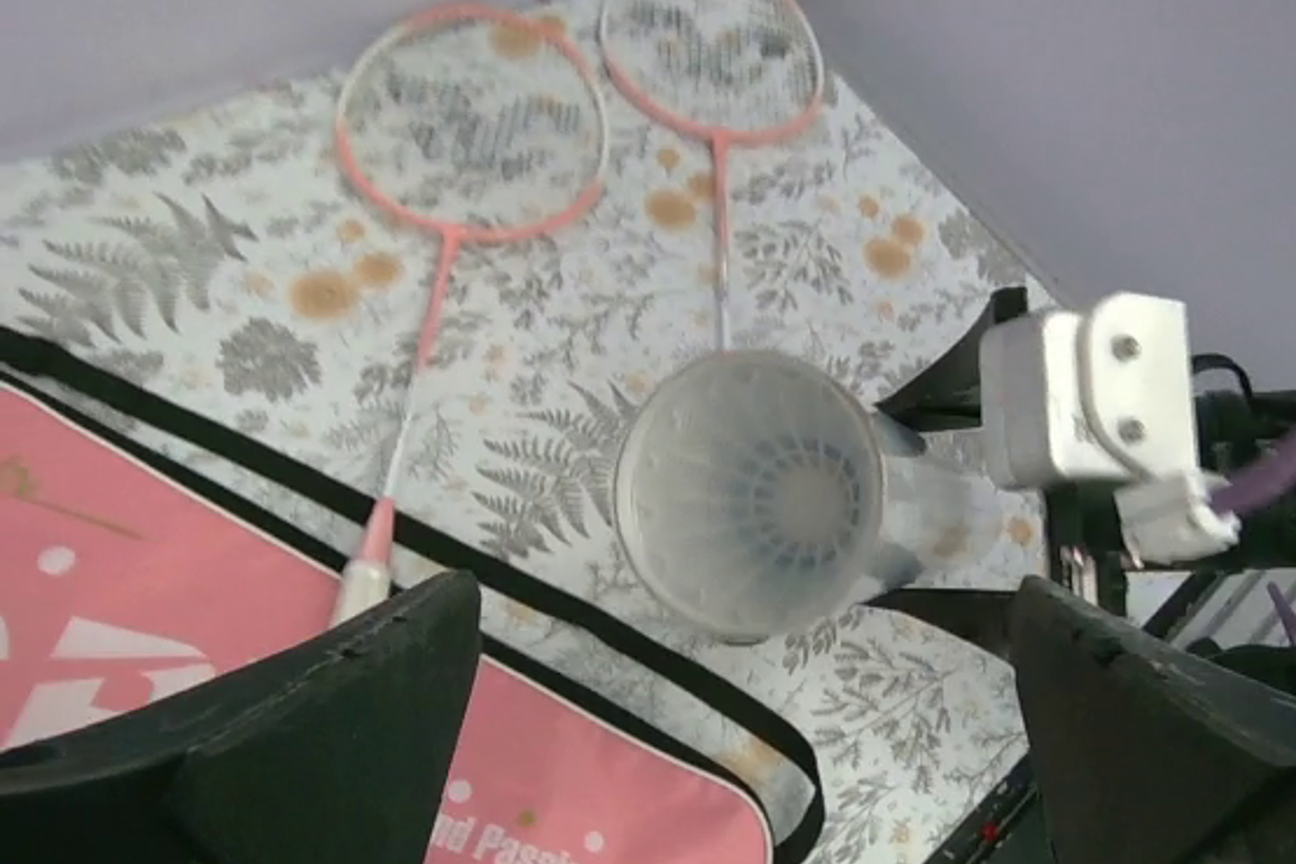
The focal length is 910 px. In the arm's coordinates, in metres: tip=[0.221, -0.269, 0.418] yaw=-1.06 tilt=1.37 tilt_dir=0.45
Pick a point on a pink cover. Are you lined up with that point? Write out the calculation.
Pink cover: at (577, 839)
Where the gripper would land, going straight down: (551, 850)
Offset right in the image ≈ 0.014 m
Offset up in the image ≈ 0.006 m
Image right, in the arm's axes = (cos(yaw), sin(yaw)) = (cos(-1.06), sin(-1.06)) = (0.489, -0.872)
Image up, in the arm's axes = (-sin(yaw), cos(yaw)) = (0.872, 0.489)
Move = offset right × image right + offset up × image up = 0.014 × (0.489, -0.872) + 0.006 × (0.872, 0.489) = (0.012, -0.009) m
New position = tip + move = (0.221, -0.269) + (0.012, -0.009) = (0.233, -0.278) m
Length of the move = √(0.012² + (-0.009)²) = 0.015 m
Lined up (within 0.02 m)? 0.015 < 0.02, so yes
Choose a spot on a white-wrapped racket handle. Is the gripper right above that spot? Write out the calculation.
White-wrapped racket handle: at (365, 582)
Where the gripper would land, going straight down: (551, 850)
Offset right in the image ≈ -0.116 m
Offset up in the image ≈ 0.131 m
Image right, in the arm's axes = (cos(yaw), sin(yaw)) = (cos(-1.06), sin(-1.06)) = (0.489, -0.872)
Image up, in the arm's axes = (-sin(yaw), cos(yaw)) = (0.872, 0.489)
Move = offset right × image right + offset up × image up = -0.116 × (0.489, -0.872) + 0.131 × (0.872, 0.489) = (0.058, 0.165) m
New position = tip + move = (0.221, -0.269) + (0.058, 0.165) = (0.279, -0.104) m
Length of the move = √(0.058² + 0.165²) = 0.175 m
Lined up (within 0.02 m)? 0.175 ≥ 0.02, so no
